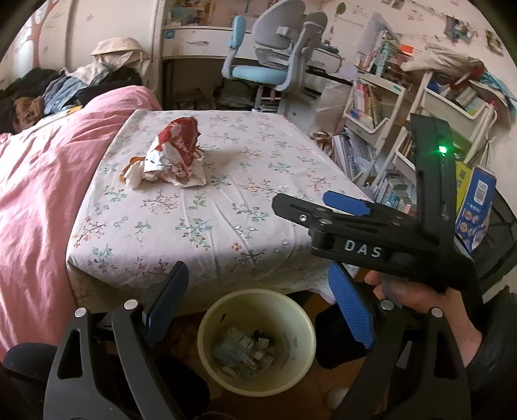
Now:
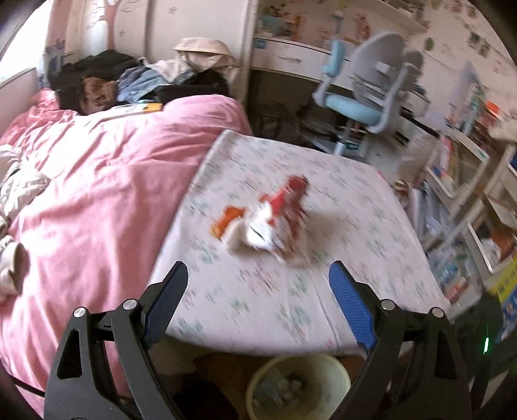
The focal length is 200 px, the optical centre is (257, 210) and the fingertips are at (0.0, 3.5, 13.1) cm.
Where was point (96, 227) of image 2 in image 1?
[31, 200]
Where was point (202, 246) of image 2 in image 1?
[112, 191]
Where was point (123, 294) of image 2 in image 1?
[51, 243]
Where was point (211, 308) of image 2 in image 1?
[118, 232]
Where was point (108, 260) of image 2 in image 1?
[40, 220]
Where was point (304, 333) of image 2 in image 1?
[205, 239]
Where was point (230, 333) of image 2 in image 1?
[136, 249]
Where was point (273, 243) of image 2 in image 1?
[164, 167]
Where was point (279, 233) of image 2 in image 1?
[166, 155]
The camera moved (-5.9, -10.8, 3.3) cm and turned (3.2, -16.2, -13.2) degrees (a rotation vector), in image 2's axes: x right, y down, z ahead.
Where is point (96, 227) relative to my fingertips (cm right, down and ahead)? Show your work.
Match in image 1: (31, 200)
Lens distortion: too large to triangulate
Depth by eye ≈ 22.3 cm
Right of the camera ≈ -23.9 cm
Down from the camera ≈ 2.5 cm
Offset = (right, down, depth) - fingertips = (-23.9, 2.5, 22.3) - (0.0, 3.5, 13.1) = (-23.9, -1.0, 9.2) cm
Is that point where the fingertips would close? no
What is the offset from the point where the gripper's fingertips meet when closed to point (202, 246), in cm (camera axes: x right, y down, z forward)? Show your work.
Match in image 1: (112, 191)
Lens distortion: too large to triangulate
Depth by eye ≈ 27.4 cm
Right of the camera ≈ -7.8 cm
Down from the camera ≈ 5.1 cm
Offset = (right, down, depth) - fingertips = (-7.8, 5.1, 27.4) - (0.0, 3.5, 13.1) = (-7.8, 1.6, 14.3) cm
Is that point where the fingertips would close? no
